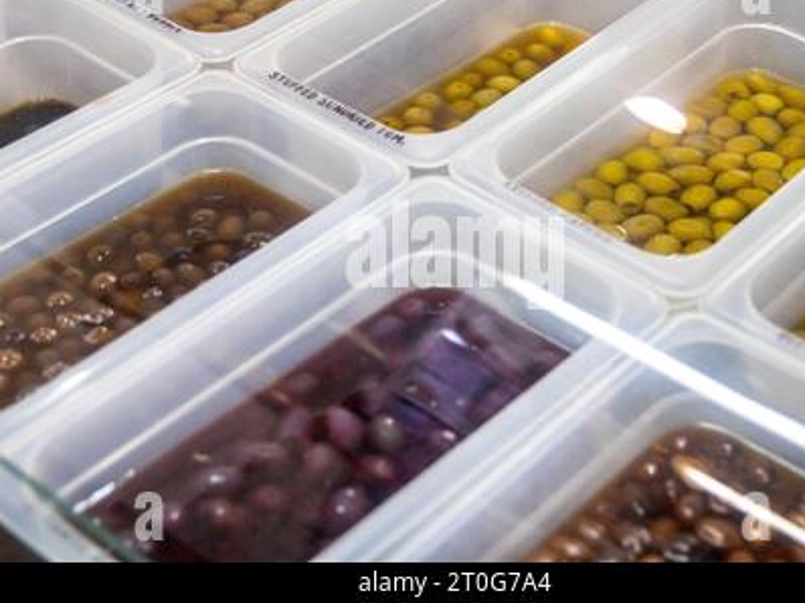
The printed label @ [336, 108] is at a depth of one hundred fifty-one centimetres.
